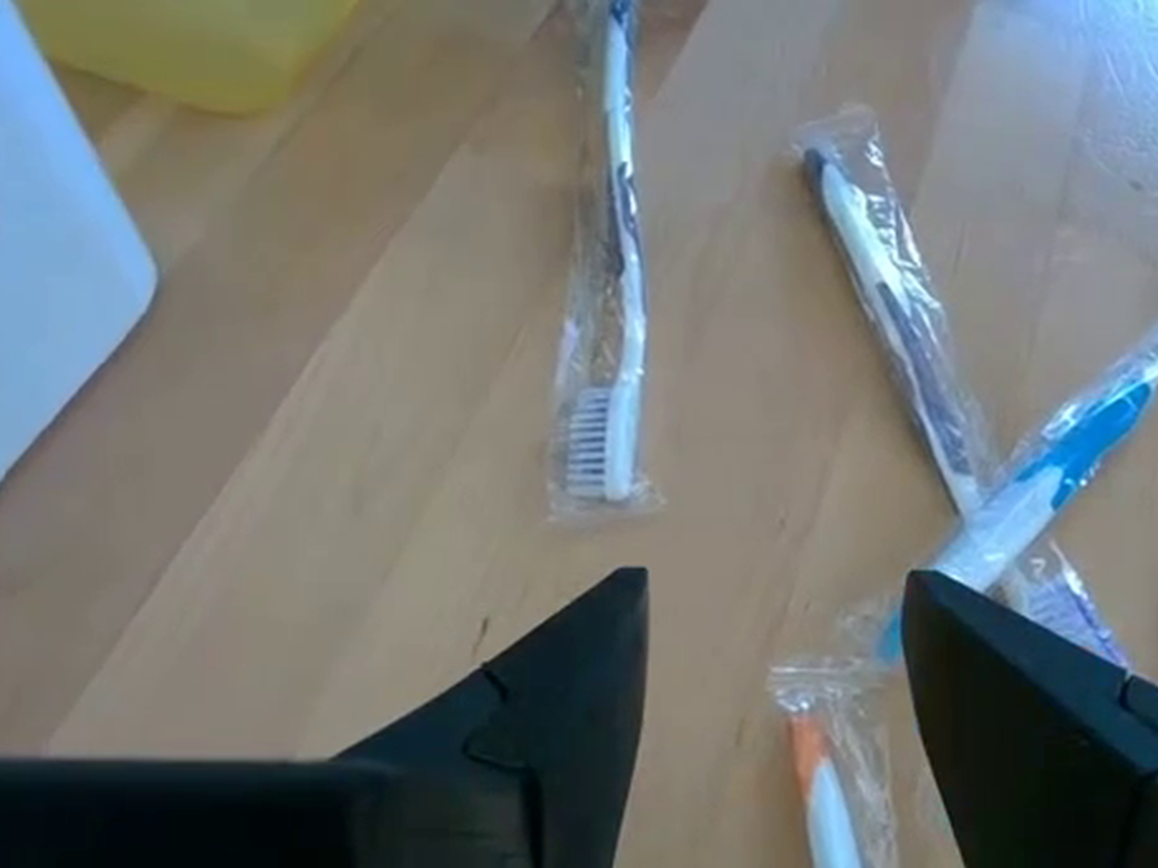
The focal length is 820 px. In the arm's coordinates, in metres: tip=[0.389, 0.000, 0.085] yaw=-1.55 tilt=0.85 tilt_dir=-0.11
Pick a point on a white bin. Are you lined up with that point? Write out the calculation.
White bin: pixel (21, 276)
Going straight down, the gripper lands at: (688, 726)
Offset right in the image: about -0.148 m
Offset up in the image: about 0.081 m
Image right, in the arm's axes = (cos(yaw), sin(yaw)) = (cos(-1.55), sin(-1.55)) = (0.021, -1.000)
Image up, in the arm's axes = (-sin(yaw), cos(yaw)) = (1.000, 0.021)
Move = offset right * image right + offset up * image up = -0.148 * (0.021, -1.000) + 0.081 * (1.000, 0.021) = (0.078, 0.150) m
Goal = tip + move = (0.389, 0.000) + (0.078, 0.150) = (0.467, 0.150) m
Distance to move = sqrt(0.078^2 + 0.150^2) = 0.169 m
Lined up (within 0.02 m)? 0.169 >= 0.02, so no
